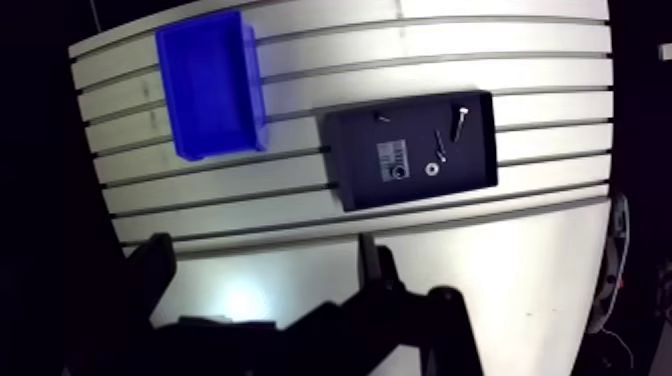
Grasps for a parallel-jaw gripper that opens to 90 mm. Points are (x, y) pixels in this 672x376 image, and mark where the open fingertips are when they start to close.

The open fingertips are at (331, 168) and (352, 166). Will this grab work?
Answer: Yes

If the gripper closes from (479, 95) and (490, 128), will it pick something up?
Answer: No

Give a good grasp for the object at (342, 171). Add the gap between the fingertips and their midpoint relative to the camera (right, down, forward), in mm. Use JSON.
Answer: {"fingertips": [[406, 89], [410, 113]], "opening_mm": 31, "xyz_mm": [96, -122, 464]}

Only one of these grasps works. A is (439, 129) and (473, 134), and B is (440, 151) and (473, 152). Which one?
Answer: A

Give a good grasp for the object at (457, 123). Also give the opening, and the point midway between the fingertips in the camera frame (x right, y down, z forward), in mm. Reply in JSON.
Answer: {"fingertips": [[442, 113], [475, 114]], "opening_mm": 46, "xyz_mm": [163, -109, 465]}

